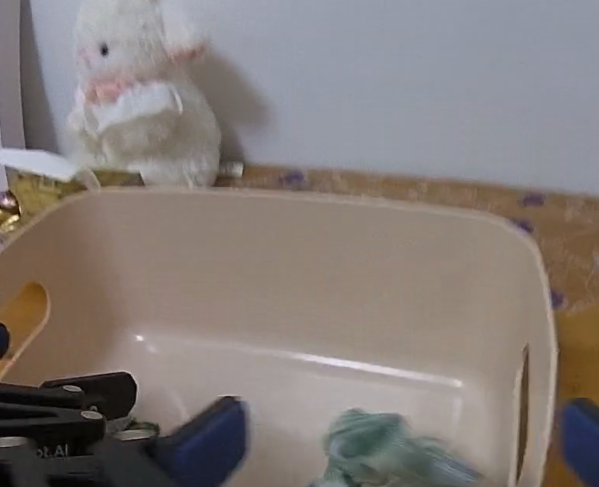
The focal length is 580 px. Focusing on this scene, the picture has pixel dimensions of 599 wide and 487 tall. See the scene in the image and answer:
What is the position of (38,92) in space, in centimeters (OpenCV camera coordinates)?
(-35.3, -19.8, 69.7)

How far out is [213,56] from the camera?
595 mm

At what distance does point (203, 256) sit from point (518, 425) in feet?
0.695

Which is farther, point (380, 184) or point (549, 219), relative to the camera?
point (380, 184)

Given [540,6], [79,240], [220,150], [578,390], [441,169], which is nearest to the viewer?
[578,390]

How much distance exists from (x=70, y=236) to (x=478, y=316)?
0.260 m

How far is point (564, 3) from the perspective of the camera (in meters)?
0.447

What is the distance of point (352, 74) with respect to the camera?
0.555 meters

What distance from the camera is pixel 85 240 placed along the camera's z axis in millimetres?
367

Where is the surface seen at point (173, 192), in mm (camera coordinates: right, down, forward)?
(-77, -31, 345)

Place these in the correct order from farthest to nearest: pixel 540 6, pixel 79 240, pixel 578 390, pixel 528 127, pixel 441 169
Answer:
pixel 441 169, pixel 528 127, pixel 540 6, pixel 79 240, pixel 578 390

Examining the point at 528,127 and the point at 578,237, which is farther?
the point at 528,127

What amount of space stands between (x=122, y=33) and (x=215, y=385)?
333 mm

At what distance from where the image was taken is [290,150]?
2.051 ft

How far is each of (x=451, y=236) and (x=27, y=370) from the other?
265 mm

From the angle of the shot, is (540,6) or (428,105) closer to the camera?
(540,6)

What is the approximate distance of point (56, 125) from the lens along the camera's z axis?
71.4 centimetres

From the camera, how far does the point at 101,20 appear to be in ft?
1.633

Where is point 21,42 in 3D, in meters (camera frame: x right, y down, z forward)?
(-0.375, -0.260, 0.665)

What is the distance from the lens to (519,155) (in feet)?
1.767

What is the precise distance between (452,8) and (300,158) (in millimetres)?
229

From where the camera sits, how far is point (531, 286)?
0.826ft

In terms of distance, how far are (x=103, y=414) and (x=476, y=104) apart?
447mm
